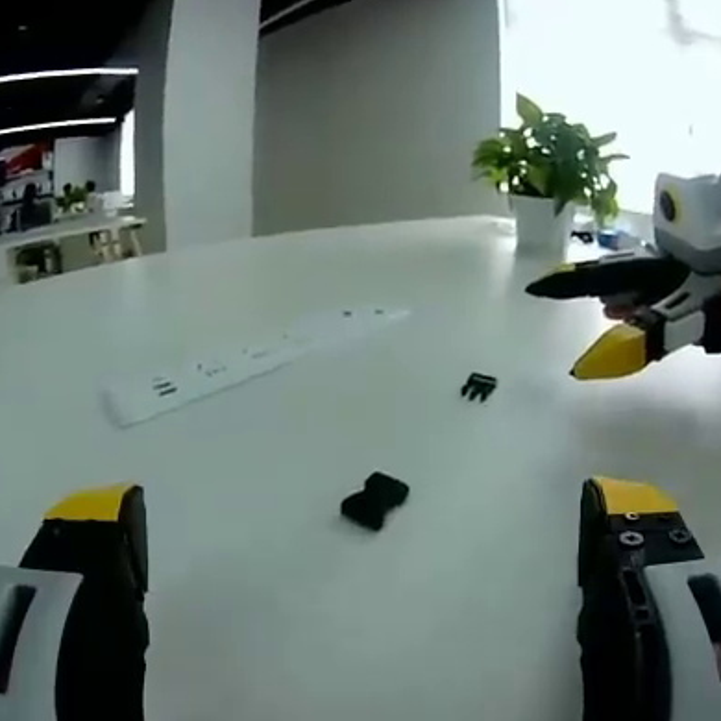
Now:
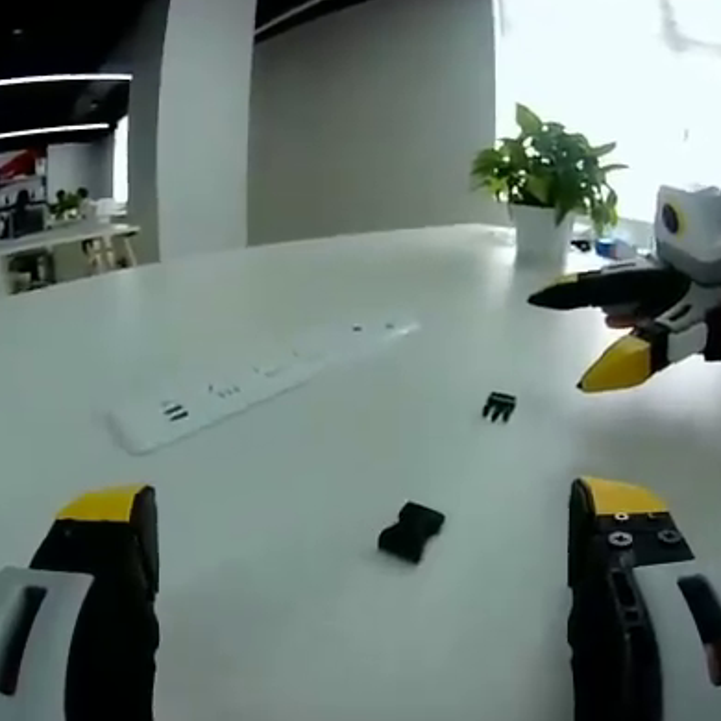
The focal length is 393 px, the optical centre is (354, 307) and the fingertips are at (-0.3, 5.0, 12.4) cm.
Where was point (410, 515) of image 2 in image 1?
[376, 485]
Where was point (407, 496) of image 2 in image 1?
[377, 467]
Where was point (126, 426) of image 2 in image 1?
[117, 400]
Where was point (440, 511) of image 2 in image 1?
[406, 482]
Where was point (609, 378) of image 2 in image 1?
[602, 365]
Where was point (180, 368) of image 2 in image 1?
[175, 352]
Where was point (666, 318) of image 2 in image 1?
[662, 306]
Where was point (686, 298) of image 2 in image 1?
[684, 286]
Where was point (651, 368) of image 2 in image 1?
[646, 357]
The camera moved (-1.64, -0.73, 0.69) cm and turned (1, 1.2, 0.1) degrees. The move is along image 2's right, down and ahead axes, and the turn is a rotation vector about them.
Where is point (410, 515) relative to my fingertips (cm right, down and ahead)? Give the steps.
Same point in image 1: (376, 485)
Lens distortion: too large to triangulate
Depth ≈ 15.4 cm
Right of the camera ≈ 2.5 cm
Down from the camera ≈ 9.1 cm
Offset = (right, down, depth) − fingertips = (2.5, 9.1, 15.4) − (-0.3, 5.0, 12.4) = (2.8, 4.1, 3.0) cm
If I closed now, would that point be between the fingertips? no
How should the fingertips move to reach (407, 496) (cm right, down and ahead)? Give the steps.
Same point in image 1: (377, 467)
Lens distortion: too large to triangulate
Depth ≈ 17.5 cm
Right of the camera ≈ 2.6 cm
Down from the camera ≈ 9.2 cm
Offset = (right, down, depth) − fingertips = (2.6, 9.2, 17.5) − (-0.3, 5.0, 12.4) = (2.9, 4.2, 5.1) cm
If I closed now, would that point be between the fingertips? no
